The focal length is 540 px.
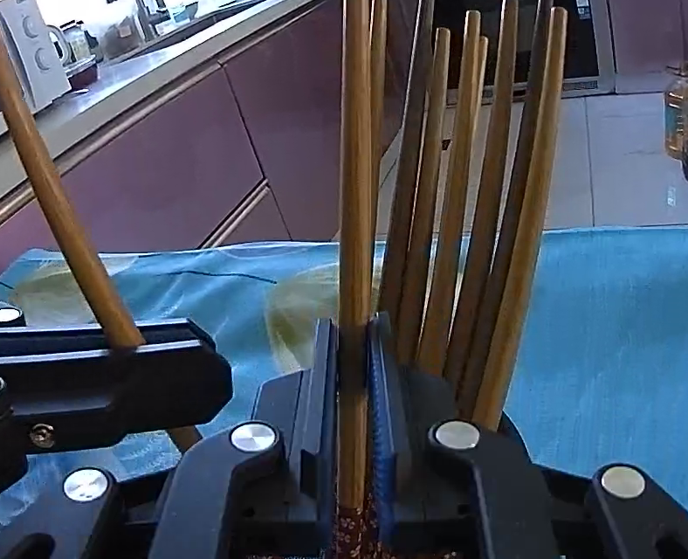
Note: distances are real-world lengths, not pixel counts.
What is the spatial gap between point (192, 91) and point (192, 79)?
2.6 centimetres

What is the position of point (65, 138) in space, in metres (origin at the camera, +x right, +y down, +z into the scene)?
(-0.449, -0.213, 0.757)

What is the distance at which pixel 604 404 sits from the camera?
22.9 centimetres

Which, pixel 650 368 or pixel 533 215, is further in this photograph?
pixel 650 368

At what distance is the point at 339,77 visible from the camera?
5.498ft

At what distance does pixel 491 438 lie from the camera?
3.20 inches

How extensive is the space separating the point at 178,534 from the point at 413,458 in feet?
0.124

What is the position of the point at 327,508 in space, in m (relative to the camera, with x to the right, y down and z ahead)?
(-0.002, 0.035, 0.075)

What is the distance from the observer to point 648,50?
1.865 m

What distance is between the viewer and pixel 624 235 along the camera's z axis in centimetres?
29.6

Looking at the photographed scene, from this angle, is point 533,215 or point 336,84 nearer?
point 533,215

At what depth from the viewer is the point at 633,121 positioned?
183.5 centimetres

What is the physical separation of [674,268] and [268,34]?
1.248m

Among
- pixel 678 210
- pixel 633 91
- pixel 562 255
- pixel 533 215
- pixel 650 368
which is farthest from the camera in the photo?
pixel 633 91

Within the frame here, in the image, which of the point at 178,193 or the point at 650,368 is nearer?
the point at 650,368

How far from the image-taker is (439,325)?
14.2cm

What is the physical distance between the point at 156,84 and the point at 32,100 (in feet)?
0.833

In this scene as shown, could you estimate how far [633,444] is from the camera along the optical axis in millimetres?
208

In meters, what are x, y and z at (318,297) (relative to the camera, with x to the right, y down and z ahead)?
(-0.016, 0.012, 0.344)

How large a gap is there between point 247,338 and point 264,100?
41.53 inches

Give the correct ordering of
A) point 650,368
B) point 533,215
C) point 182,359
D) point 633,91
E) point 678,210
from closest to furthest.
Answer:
point 182,359, point 533,215, point 650,368, point 678,210, point 633,91

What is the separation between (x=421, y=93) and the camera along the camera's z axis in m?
0.146

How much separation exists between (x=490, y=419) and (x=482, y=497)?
68mm
